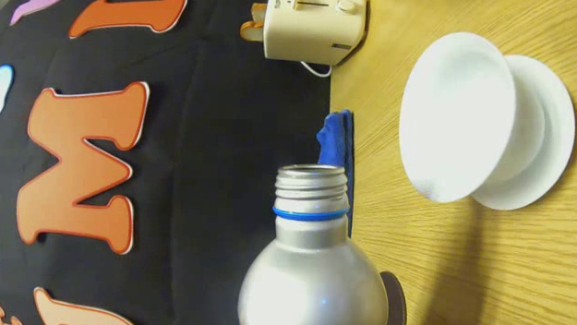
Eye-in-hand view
Is pixel (336, 262) nearer to the camera than pixel (407, 255), or the other way round? Answer in JSON.
Answer:
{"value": "pixel (336, 262)"}
I want to know how far pixel (375, 110) is from the camera. [mm] Answer in JSON.
Answer:
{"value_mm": 347}
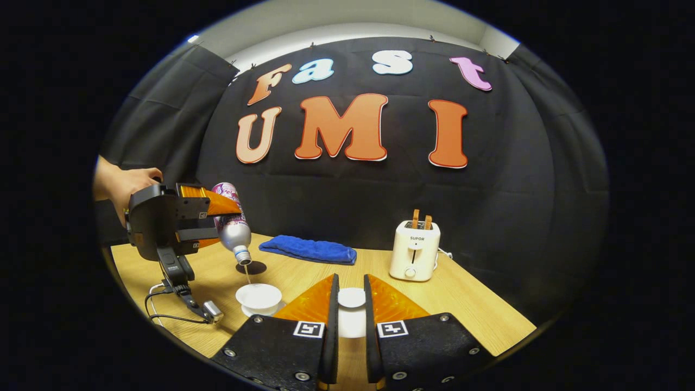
Is the folded blue towel at (308, 249) nearer to the camera than the bottle at (232, 228), or the other way round? Answer in JSON.
Answer:
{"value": "bottle"}
I want to know how far the cream toaster at (415, 249) is from the camera. [mm] Answer in JSON.
Answer:
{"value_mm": 380}
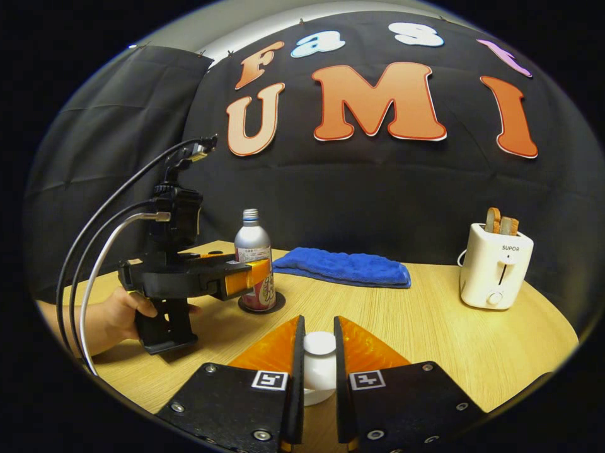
Is the wooden table at (447, 333) nearer to the camera than the white teacup lid at (319, 345), or the other way round? Answer in JSON.
Answer:
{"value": "white teacup lid"}
I want to know how far the blue towel at (343, 267) is from the camera. [mm] Answer in JSON.
Answer:
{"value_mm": 484}
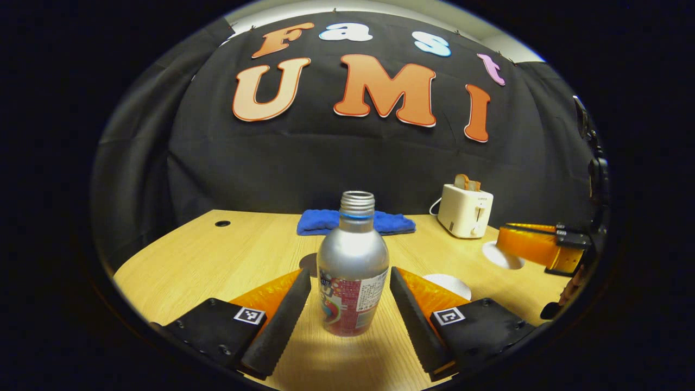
Is the white teacup at (450, 282) nearer to the camera than the wooden table at (217, 255), or the other way round? Answer in JSON.
Answer:
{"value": "white teacup"}
I want to know how far pixel (379, 263) is from the camera. [mm] Answer in JSON.
Answer:
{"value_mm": 117}
